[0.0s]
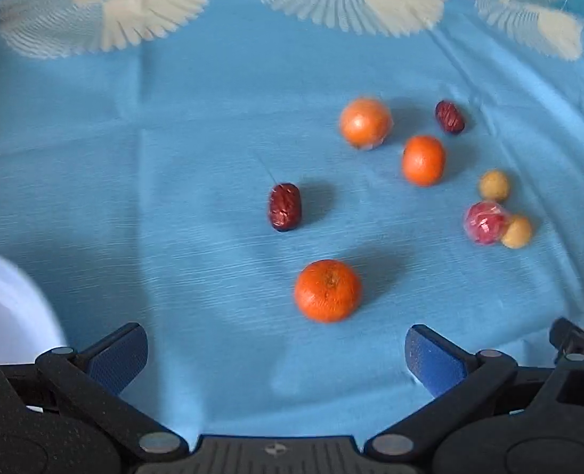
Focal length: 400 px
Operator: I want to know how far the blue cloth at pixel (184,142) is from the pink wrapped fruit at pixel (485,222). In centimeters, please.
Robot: 22.1 cm
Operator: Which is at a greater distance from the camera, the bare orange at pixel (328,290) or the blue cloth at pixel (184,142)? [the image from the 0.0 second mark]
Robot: The blue cloth
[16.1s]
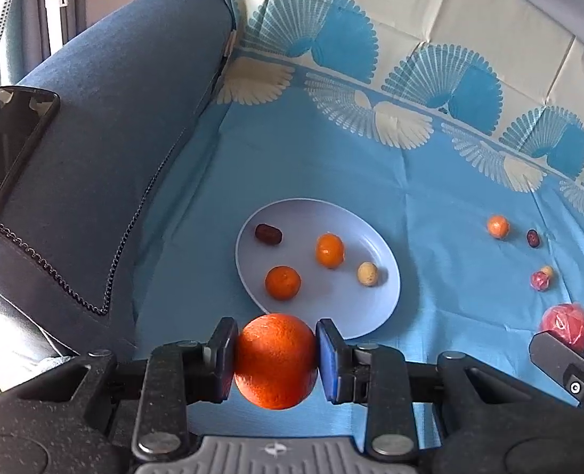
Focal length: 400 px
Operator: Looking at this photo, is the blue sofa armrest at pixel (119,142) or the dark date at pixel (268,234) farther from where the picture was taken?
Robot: The dark date
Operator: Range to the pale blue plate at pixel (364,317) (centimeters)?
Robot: 43.9 cm
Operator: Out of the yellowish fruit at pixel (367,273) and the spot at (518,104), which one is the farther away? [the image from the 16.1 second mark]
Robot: The spot at (518,104)
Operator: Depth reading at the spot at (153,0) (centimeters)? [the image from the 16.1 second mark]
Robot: 53.7 cm
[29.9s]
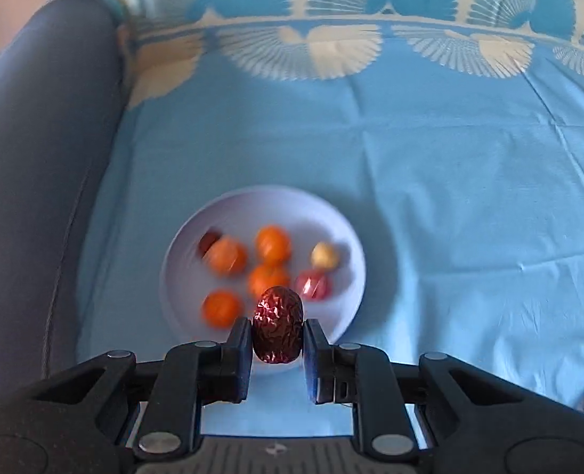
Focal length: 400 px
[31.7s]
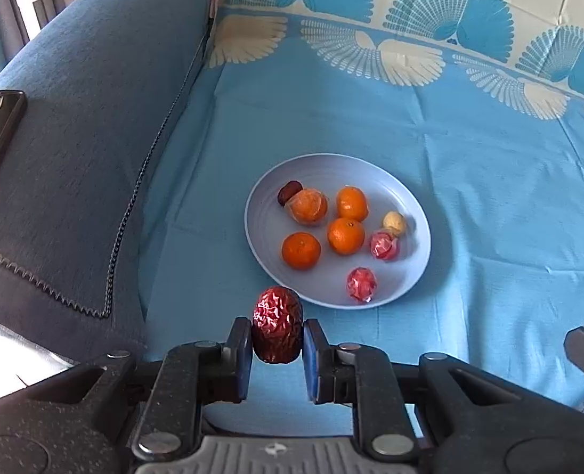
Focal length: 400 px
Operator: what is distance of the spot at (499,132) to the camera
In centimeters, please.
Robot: 57.0 cm
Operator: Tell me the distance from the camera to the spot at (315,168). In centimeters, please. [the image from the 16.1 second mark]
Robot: 59.7 cm
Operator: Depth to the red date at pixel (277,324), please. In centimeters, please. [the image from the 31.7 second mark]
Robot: 13.8 cm
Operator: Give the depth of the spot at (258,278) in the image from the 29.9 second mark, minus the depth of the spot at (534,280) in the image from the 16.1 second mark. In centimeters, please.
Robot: -17.7 cm
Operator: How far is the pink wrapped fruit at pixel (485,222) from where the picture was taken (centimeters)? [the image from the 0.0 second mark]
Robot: 25.1 cm
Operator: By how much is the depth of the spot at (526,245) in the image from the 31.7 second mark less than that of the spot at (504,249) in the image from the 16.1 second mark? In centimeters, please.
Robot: 14.1 cm
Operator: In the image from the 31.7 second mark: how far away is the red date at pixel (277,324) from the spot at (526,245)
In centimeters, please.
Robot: 43.8 cm
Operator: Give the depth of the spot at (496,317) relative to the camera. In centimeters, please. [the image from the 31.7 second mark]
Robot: 38.7 cm
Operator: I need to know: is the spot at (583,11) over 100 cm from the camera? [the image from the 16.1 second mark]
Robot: No
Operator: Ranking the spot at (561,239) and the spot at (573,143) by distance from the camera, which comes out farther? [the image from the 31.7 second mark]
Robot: The spot at (573,143)
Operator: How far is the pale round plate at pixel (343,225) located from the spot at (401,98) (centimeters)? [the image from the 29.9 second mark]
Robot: 24.8 cm
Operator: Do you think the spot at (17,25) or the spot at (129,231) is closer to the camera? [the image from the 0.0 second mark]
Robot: The spot at (129,231)
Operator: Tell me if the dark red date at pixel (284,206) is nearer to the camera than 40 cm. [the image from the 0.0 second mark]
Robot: Yes
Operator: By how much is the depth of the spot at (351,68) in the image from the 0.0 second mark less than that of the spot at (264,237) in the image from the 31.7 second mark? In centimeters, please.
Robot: 6.6 cm
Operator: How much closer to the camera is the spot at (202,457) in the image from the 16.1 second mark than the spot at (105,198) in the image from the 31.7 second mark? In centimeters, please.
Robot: 26.4 cm
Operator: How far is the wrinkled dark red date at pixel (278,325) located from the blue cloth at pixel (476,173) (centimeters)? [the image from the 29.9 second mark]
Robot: 41.0 cm
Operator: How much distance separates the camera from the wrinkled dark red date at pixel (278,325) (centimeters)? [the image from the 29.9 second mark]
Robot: 13.9 cm
